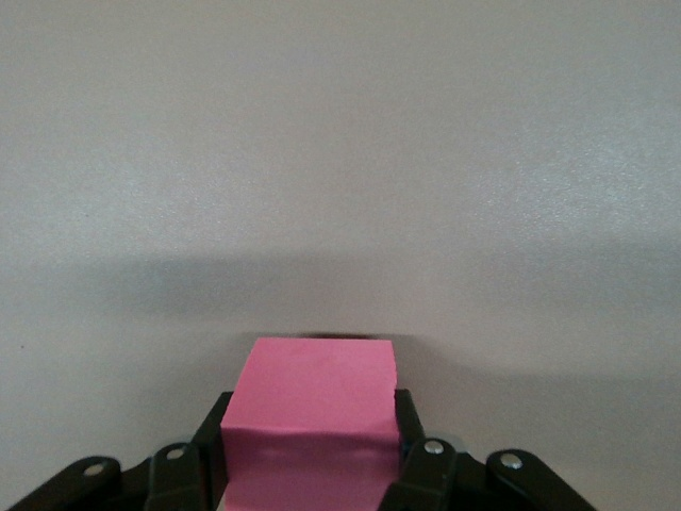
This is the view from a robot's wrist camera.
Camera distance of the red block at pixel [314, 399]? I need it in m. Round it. About 0.15 m.
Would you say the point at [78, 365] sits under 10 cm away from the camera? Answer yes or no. no
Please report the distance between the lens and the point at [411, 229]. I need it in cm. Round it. Roughly 20 cm.
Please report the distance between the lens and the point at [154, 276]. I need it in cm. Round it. Estimated at 22 cm.
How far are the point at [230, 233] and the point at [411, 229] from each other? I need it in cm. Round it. Straight line: 9 cm.
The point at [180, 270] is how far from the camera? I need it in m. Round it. Around 0.21 m.
